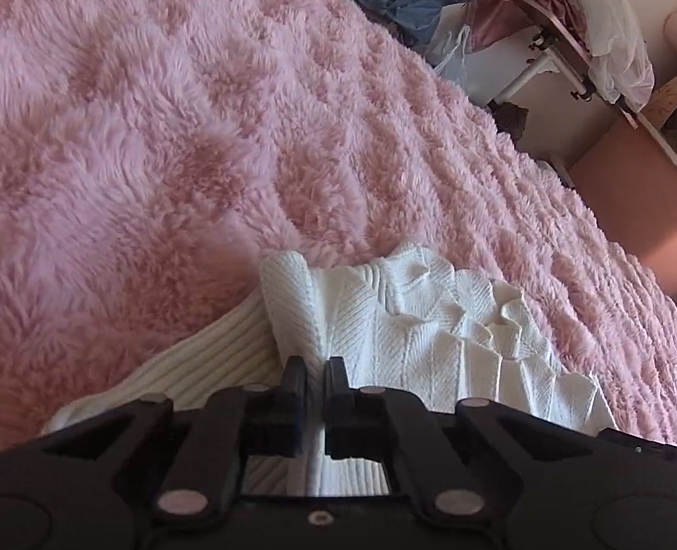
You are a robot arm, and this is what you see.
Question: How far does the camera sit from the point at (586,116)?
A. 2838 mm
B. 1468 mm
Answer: B

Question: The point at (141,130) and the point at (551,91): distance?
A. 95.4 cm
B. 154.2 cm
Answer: B

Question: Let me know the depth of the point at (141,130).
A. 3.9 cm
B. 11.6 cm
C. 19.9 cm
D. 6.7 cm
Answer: C

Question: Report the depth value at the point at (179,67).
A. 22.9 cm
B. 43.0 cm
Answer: A

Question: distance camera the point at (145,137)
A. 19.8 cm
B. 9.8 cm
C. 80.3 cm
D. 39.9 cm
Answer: A

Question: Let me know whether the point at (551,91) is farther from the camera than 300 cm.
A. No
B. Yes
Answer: A

